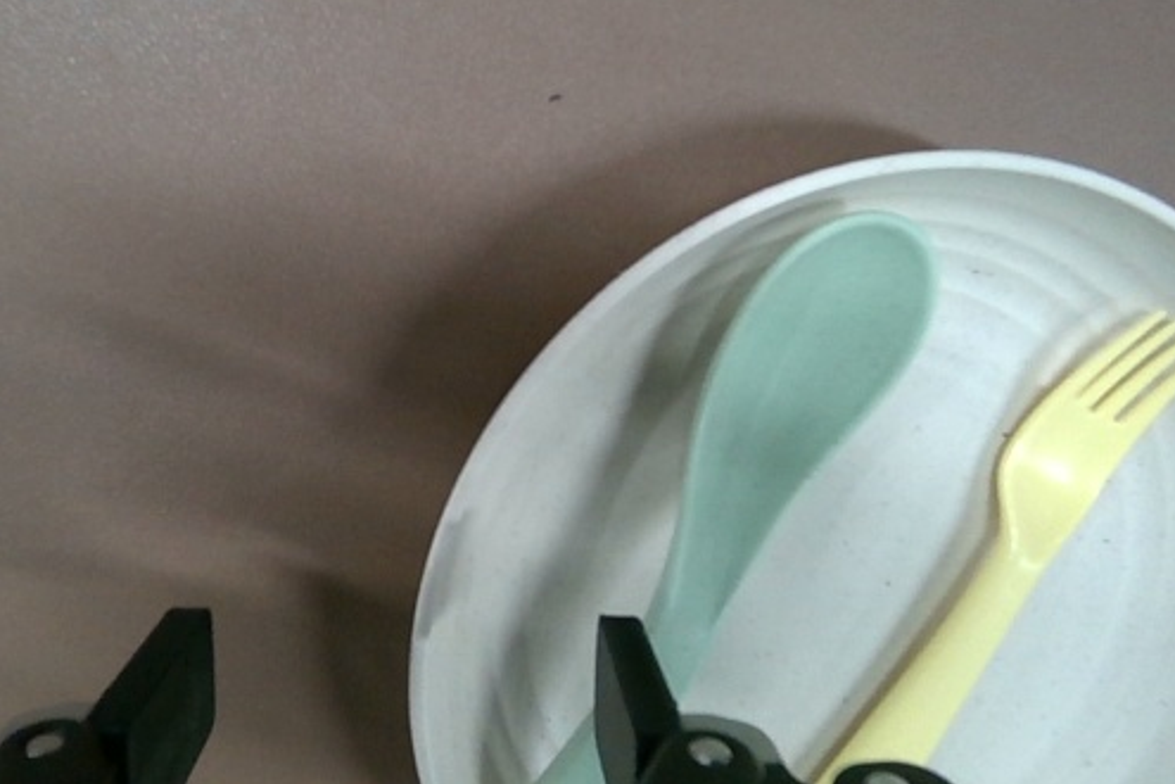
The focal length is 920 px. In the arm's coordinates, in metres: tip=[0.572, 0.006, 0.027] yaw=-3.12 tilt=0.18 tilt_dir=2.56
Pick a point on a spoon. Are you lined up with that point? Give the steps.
Spoon: pixel (824, 331)
Spot straight below the gripper: (389, 604)
Offset right in the image ≈ 0.085 m
Offset up in the image ≈ 0.058 m
Image right, in the arm's axes = (cos(yaw), sin(yaw)) = (cos(-3.12), sin(-3.12)) = (-1.000, -0.022)
Image up, in the arm's axes = (-sin(yaw), cos(yaw)) = (0.022, -1.000)
Move = offset right × image right + offset up × image up = 0.085 × (-1.000, -0.022) + 0.058 × (0.022, -1.000) = (-0.084, -0.060) m
Target = tip + move = (0.572, 0.006) + (-0.084, -0.060) = (0.488, -0.054) m
Length of the move = √((-0.084)² + (-0.060)²) = 0.103 m
Lined up (within 0.02 m)? 0.103 ≥ 0.02, so no
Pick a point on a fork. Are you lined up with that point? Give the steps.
Fork: pixel (1083, 426)
Spot straight below the gripper: (389, 604)
Offset right in the image ≈ 0.153 m
Offset up in the image ≈ 0.033 m
Image right, in the arm's axes = (cos(yaw), sin(yaw)) = (cos(-3.12), sin(-3.12)) = (-1.000, -0.022)
Image up, in the arm's axes = (-sin(yaw), cos(yaw)) = (0.022, -1.000)
Move = offset right × image right + offset up × image up = 0.153 × (-1.000, -0.022) + 0.033 × (0.022, -1.000) = (-0.152, -0.036) m
Target = tip + move = (0.572, 0.006) + (-0.152, -0.036) = (0.420, -0.030) m
Length of the move = √((-0.152)² + (-0.036)²) = 0.156 m
Lined up (within 0.02 m)? 0.156 ≥ 0.02, so no
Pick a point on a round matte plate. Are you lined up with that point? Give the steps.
Round matte plate: pixel (1078, 744)
Spot straight below the gripper: (389, 604)
Offset right in the image ≈ 0.167 m
Offset up in the image ≈ -0.051 m
Image right, in the arm's axes = (cos(yaw), sin(yaw)) = (cos(-3.12), sin(-3.12)) = (-1.000, -0.022)
Image up, in the arm's axes = (-sin(yaw), cos(yaw)) = (0.022, -1.000)
Move = offset right × image right + offset up × image up = 0.167 × (-1.000, -0.022) + (-0.051) × (0.022, -1.000) = (-0.168, 0.047) m
Target = tip + move = (0.572, 0.006) + (-0.168, 0.047) = (0.404, 0.053) m
Length of the move = √((-0.168)² + 0.047²) = 0.174 m
Lined up (within 0.02 m)? 0.174 ≥ 0.02, so no
